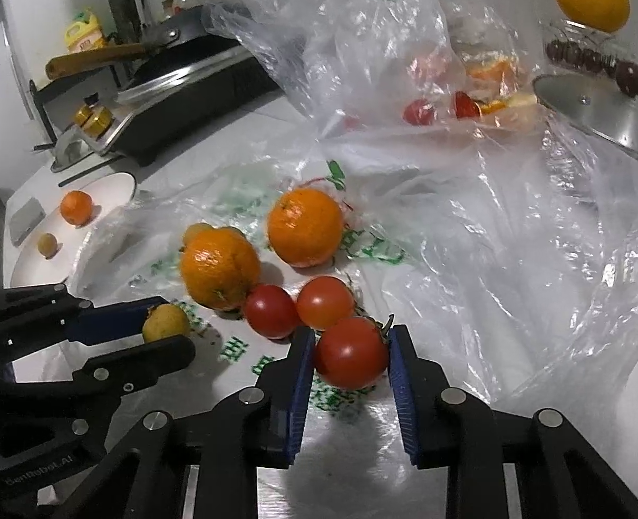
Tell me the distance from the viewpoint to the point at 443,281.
15.6 centimeters.

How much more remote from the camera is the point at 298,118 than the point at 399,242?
18.3 centimeters.

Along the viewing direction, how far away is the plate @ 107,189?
30.5 centimeters.

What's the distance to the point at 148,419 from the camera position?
7.0 centimeters.

